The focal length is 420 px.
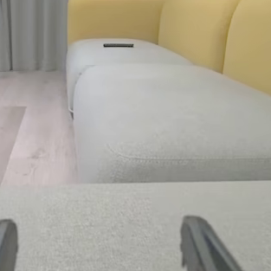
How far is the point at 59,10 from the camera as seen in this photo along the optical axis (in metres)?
3.784

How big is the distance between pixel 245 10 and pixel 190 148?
1055mm

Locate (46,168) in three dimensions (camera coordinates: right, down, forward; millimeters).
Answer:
(-340, 124, 1584)

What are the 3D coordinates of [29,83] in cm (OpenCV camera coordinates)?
(-80.9, -39.5, 324.6)

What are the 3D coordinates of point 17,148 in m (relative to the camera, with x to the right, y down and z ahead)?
(-0.505, 0.054, 1.785)

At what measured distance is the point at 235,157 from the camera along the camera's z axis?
784 millimetres

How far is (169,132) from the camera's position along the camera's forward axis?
0.837 m

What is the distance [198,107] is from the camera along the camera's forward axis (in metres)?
0.998

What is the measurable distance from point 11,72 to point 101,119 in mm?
2928

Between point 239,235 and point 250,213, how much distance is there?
60 mm

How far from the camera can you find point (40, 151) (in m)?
1.757

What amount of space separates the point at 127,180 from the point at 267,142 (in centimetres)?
27.8

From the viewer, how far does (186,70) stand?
1.539 m

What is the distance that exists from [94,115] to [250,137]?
0.389 metres

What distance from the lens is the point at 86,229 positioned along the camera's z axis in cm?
40.4

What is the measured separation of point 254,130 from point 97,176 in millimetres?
324

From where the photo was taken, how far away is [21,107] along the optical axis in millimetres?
2468

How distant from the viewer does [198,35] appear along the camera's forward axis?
6.951 ft
